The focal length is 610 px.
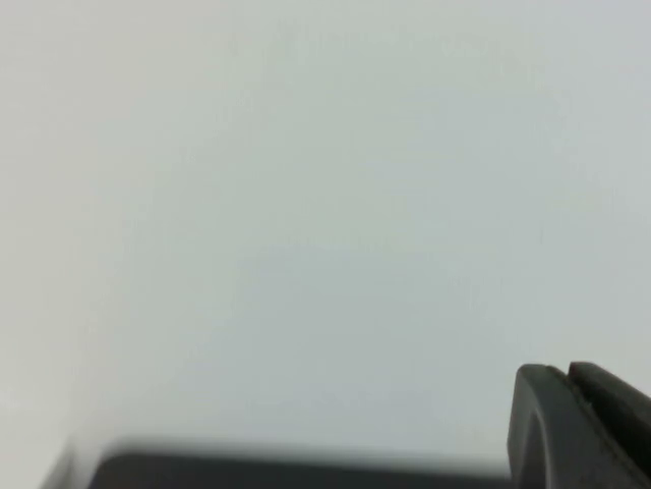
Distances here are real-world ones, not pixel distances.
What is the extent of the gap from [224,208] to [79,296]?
0.568ft

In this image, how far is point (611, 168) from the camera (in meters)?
0.570

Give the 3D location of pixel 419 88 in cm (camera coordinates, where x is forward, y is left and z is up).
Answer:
(53.6, -8.5, 14.3)

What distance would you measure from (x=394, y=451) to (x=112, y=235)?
1.245 ft

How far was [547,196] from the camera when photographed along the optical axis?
57.9 cm

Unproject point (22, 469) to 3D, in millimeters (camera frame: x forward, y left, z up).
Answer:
(642, 310, -225)

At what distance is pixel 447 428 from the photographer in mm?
676

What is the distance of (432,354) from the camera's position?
0.643 metres

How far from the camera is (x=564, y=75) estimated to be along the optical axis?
0.536m

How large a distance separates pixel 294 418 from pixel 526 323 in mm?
264

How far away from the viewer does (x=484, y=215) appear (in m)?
0.584

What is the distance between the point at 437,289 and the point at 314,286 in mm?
123

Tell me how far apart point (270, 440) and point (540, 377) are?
610 mm

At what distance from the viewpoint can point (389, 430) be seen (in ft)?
2.216

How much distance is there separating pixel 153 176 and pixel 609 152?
1.365 ft

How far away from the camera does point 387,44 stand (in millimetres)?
523

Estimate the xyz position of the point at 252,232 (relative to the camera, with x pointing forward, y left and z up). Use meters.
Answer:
(0.584, 0.066, 0.019)

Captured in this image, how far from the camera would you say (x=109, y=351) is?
632mm
